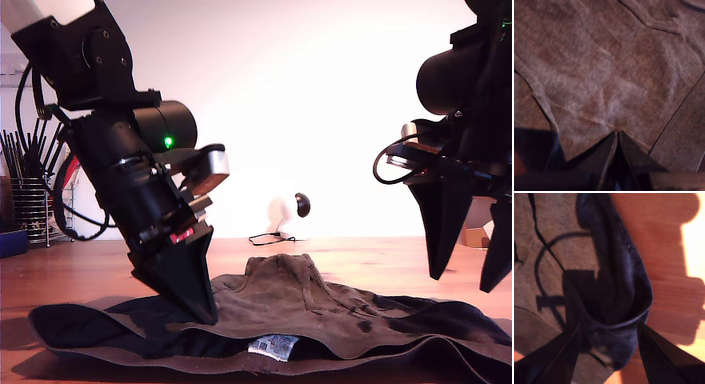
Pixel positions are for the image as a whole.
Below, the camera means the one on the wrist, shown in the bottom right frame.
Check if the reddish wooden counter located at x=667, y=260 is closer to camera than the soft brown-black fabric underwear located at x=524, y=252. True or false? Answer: True.
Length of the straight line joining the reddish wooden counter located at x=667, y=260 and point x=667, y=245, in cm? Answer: ~1.2 centimeters.
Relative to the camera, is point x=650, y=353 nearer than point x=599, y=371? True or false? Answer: True.
